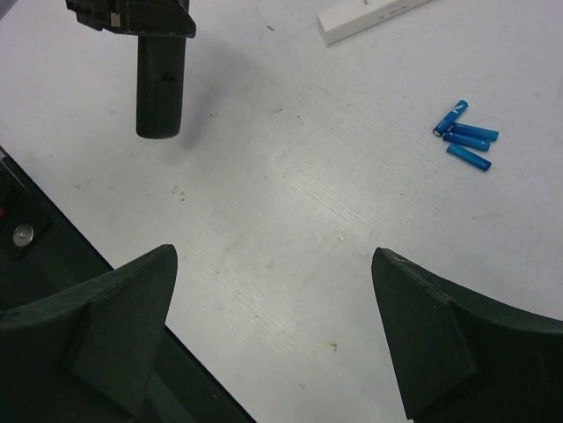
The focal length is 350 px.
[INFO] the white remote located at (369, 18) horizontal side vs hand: right
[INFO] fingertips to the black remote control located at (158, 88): 0.263 m
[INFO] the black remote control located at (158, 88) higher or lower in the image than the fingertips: higher
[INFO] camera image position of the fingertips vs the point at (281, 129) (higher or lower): lower
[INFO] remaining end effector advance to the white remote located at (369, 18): 0.331 m
